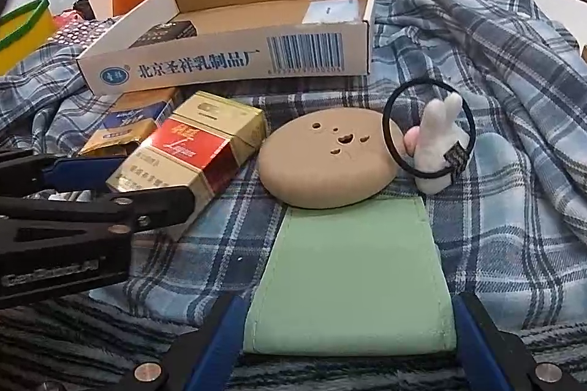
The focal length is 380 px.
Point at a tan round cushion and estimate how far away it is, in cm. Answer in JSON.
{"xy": [327, 160], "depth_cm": 19.4}
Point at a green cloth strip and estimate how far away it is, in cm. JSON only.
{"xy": [352, 276], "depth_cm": 13.5}
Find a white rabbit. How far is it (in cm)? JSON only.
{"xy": [437, 144], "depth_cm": 18.8}
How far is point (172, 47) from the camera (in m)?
0.229
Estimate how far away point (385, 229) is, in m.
0.162
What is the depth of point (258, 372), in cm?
11.6
